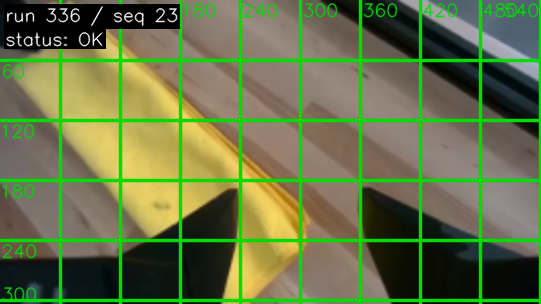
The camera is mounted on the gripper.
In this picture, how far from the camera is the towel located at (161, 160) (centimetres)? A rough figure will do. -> The distance from the camera to the towel located at (161, 160) is 24 cm.
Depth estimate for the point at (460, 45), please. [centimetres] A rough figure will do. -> The z-distance from the camera to the point at (460, 45) is 19 cm.
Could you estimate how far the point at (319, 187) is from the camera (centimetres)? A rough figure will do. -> Measured from the camera, the point at (319, 187) is 21 cm away.
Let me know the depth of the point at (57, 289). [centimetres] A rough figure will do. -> From where the picture was taken, the point at (57, 289) is about 4 cm away.
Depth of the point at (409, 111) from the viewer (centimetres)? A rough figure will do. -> Looking through the camera, the point at (409, 111) is about 21 cm away.
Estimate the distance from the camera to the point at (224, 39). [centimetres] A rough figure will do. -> From the lens, the point at (224, 39) is about 25 cm away.
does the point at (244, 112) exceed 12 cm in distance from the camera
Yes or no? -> yes
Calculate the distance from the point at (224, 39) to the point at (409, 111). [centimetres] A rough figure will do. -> Measured point to point, the point at (224, 39) and the point at (409, 111) are 17 cm apart.
